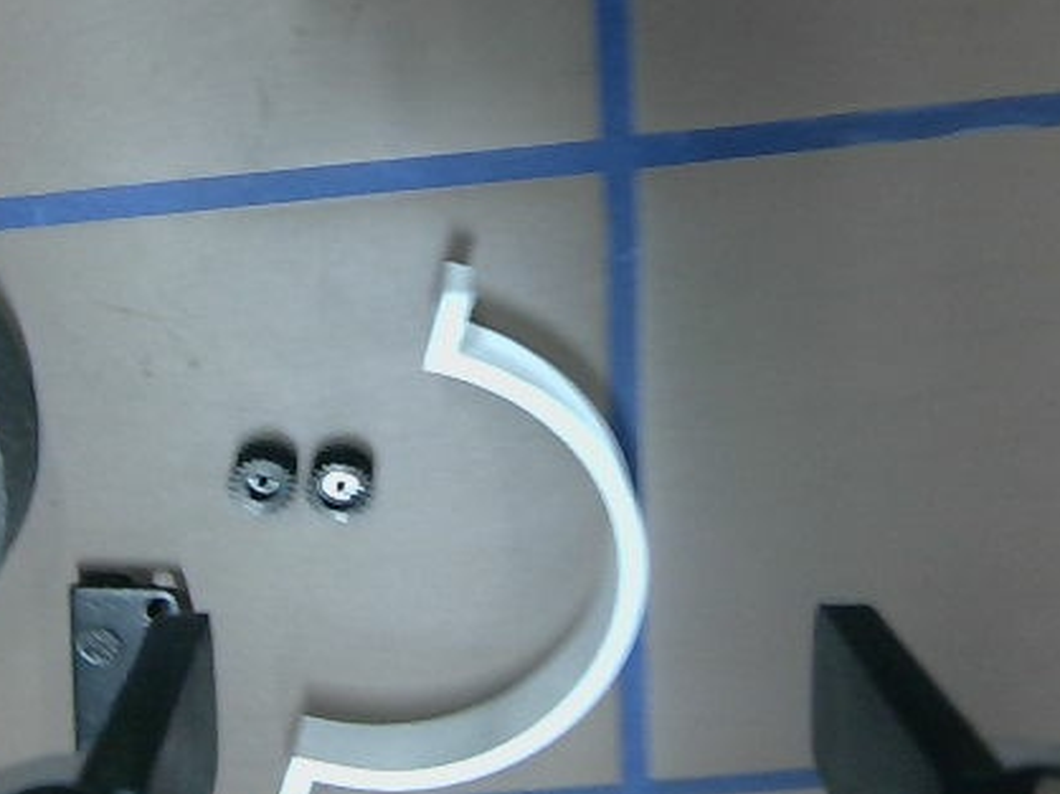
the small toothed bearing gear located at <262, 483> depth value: 37.2 cm.
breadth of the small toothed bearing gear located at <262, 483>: 2.1 cm.
